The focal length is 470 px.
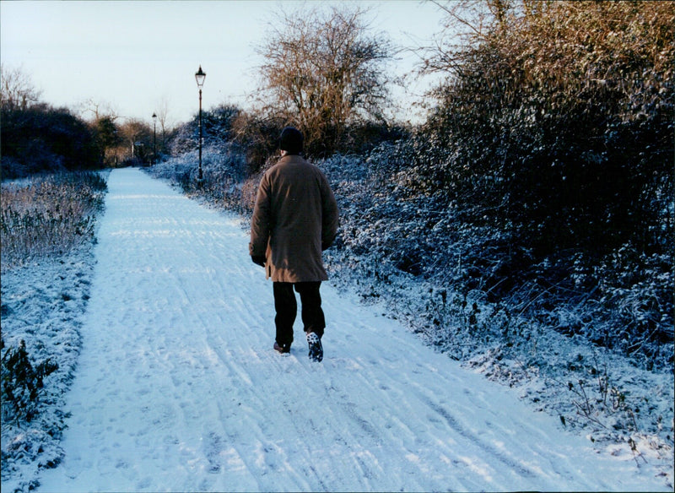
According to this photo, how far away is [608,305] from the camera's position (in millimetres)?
5395

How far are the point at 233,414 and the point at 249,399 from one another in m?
0.25

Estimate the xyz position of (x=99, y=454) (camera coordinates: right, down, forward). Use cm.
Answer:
(-159, 138, 315)

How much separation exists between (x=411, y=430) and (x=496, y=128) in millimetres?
4879

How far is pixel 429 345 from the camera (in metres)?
5.20

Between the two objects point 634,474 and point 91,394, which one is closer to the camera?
point 634,474

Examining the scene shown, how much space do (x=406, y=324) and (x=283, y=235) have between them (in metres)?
2.14

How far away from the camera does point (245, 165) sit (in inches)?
866

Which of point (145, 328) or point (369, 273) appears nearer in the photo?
point (145, 328)

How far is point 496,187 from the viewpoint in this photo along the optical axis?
22.1ft

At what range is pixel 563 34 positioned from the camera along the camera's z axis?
244 inches

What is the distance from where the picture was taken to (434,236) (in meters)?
7.58

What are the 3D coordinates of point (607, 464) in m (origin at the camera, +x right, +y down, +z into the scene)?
(1.67, 1.35, 2.94)

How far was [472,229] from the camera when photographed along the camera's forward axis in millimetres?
6934

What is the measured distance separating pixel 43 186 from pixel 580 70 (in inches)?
478

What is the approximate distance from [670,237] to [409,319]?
10.1 ft

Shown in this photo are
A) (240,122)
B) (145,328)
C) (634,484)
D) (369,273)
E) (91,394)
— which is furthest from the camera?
(240,122)

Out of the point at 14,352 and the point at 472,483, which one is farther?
the point at 14,352

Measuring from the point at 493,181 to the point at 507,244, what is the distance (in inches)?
35.7

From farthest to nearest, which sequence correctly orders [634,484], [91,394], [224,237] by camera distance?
[224,237]
[91,394]
[634,484]

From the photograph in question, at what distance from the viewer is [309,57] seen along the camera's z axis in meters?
17.1

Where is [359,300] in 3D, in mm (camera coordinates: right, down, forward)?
(319, 795, 7035)

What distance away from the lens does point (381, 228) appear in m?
8.52
